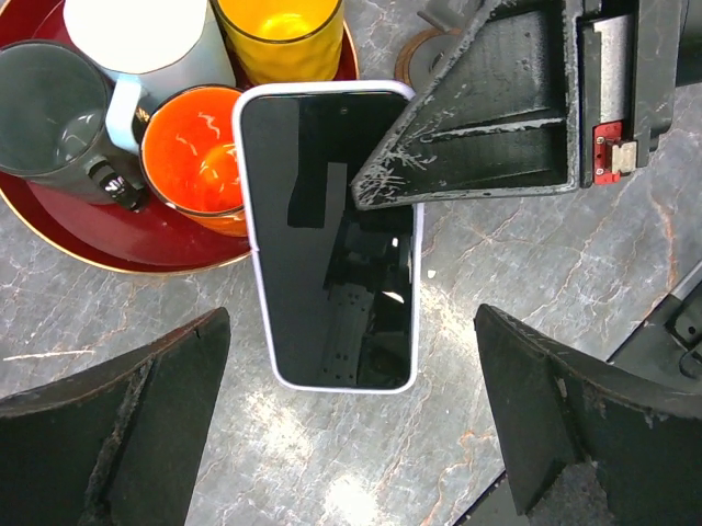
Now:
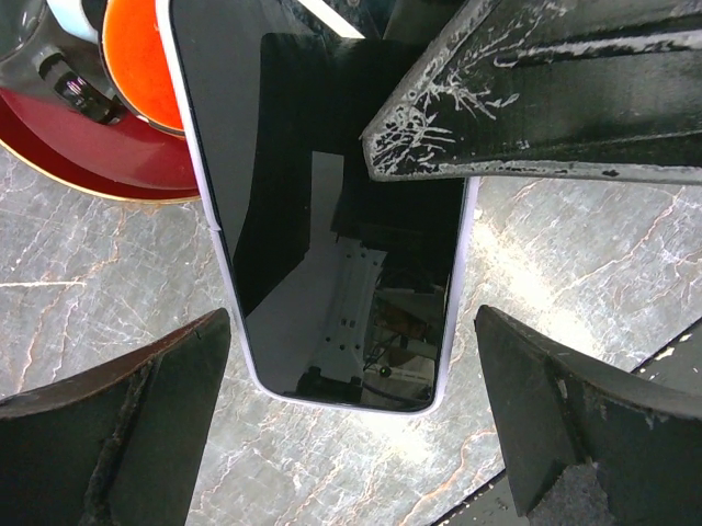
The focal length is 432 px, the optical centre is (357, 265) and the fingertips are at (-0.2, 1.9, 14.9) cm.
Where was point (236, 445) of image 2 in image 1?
[231, 497]
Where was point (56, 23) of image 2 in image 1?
[108, 140]
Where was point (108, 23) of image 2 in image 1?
[147, 135]
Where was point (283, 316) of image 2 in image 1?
[292, 336]
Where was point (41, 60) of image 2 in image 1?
[90, 166]
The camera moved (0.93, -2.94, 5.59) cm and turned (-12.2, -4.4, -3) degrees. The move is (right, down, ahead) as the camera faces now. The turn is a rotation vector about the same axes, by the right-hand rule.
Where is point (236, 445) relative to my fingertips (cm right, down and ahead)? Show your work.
In image 1: (231, 497)
Lens distortion: small
Corrected for the turn = (231, 497) rotated by (12.2, 4.4, 3) degrees = (267, 381)
Shift in y = 381 − 445 = -64 px
Pixels from centre = 381 − 265 = 116 px
Depth = (focal length × move down − pixels from centre × move ahead) / shift = (432 × (-2.94) − 116 × 5.59) / (-64) = (-1270.08 − 648.44) / (-64) = -1918.52 / (-64) = 30.0 cm
Right of the camera ≈ -8.5 cm
Down from the camera ≈ 12.7 cm
From the fingertips = (right, down, depth) − fingertips = (-8.5, 12.7, 30.0) − (-0.2, 1.9, 14.9) = (-8.3, 10.8, 15.1) cm
Would the fingertips close on that exact spot? no
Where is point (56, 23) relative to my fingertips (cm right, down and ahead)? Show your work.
In image 1: (108, 140)
Lens distortion: small
Corrected for the turn = (108, 140) rotated by (12.2, 4.4, 3) degrees = (140, 27)
Shift in x = 140 − 56 = 84 px
Pixels from centre = 140 − 357 = -217 px
Depth = (focal length × move right − pixels from centre × move ahead) / shift = (432 × 0.93 − (-217) × 5.59) / 84 = (401.76 − (-1213.03)) / 84 = 1614.79 / 84 = 19.2 cm
Right of the camera ≈ -13.6 cm
Down from the camera ≈ -10.9 cm
From the fingertips = (right, down, depth) − fingertips = (-13.6, -10.9, 19.2) − (-0.2, 1.9, 14.9) = (-13.4, -12.8, 4.3) cm
Would the fingertips close on that exact spot? no
